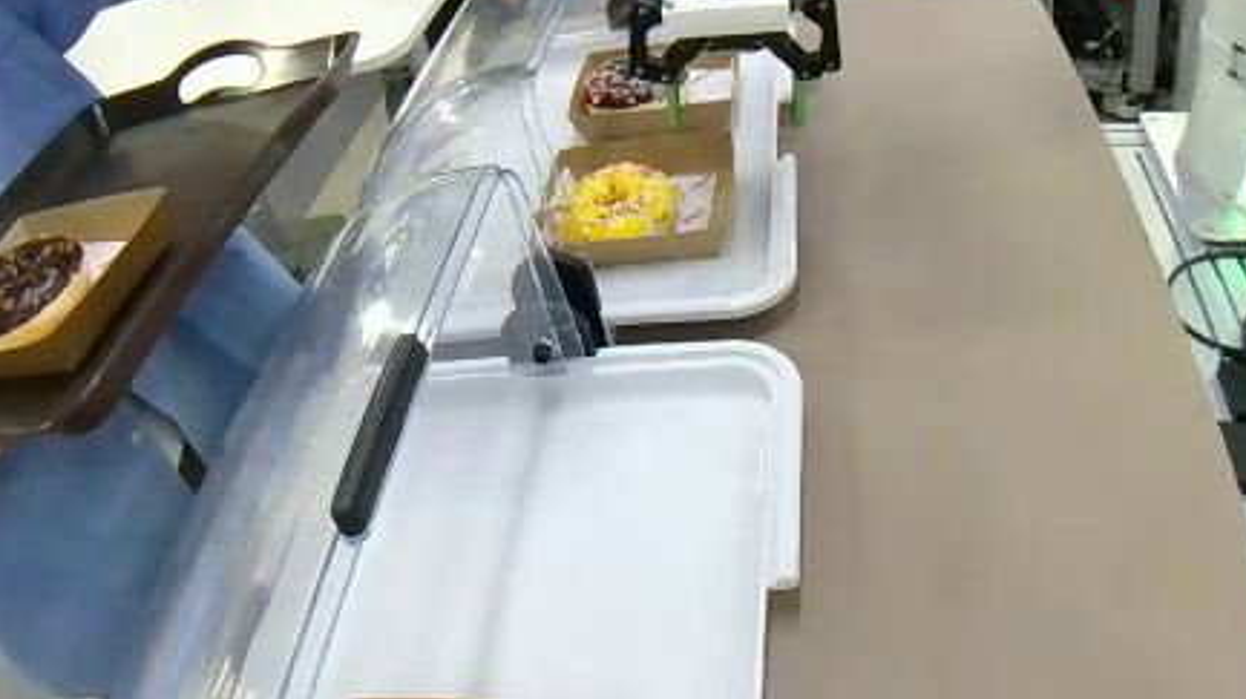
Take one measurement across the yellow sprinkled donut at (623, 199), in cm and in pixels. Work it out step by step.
Physical size ~ 8.7 cm
Opposite edges: (565, 202), (677, 202)
Apparent size = 677 - 565 = 112 px
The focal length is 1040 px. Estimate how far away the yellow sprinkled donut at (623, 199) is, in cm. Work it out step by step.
Distance = focal length * physical size / apparent size = 1040 * 8.7 / 112 = 80.8 cm
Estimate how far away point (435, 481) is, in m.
0.592
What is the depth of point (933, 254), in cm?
74.6
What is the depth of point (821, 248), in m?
0.753
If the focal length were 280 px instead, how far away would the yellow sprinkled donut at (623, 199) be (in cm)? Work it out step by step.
Distance = focal length * physical size / apparent size = 280 * 8.7 / 112 = 21.8 cm
